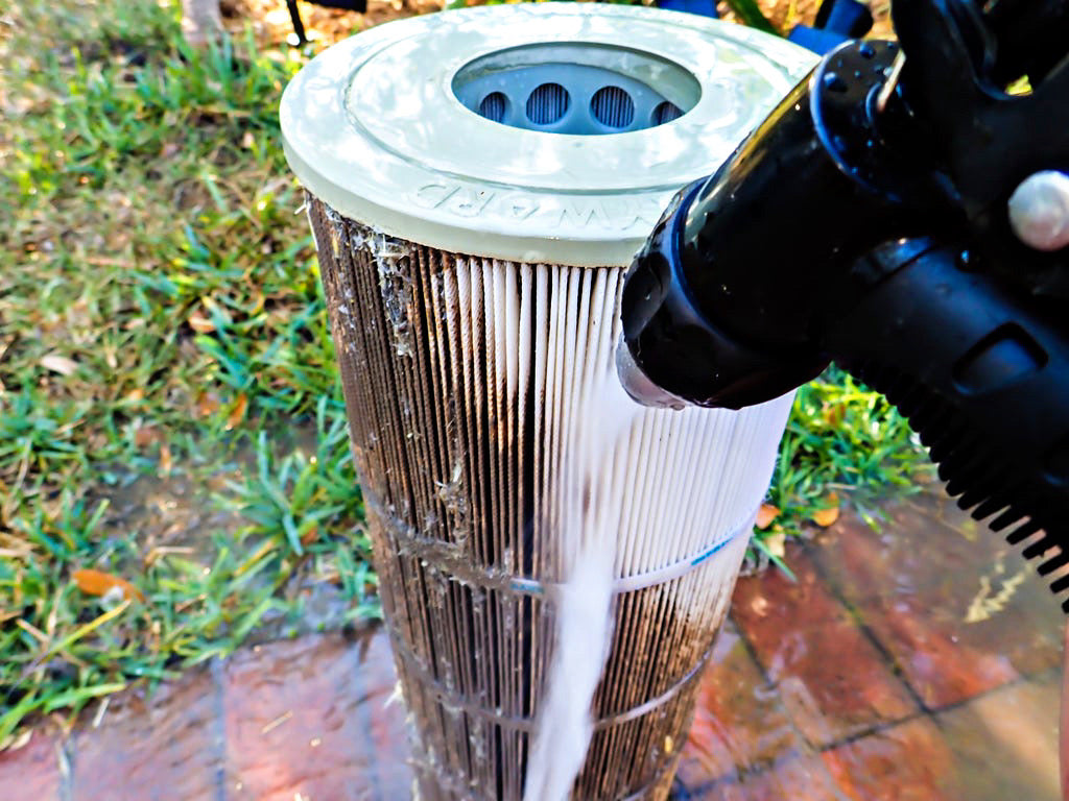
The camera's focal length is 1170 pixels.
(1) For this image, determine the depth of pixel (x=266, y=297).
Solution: 96 centimeters
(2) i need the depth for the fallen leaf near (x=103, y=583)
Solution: 78 centimeters
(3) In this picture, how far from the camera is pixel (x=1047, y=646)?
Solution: 77 centimeters
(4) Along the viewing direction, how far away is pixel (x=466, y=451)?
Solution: 48 centimeters
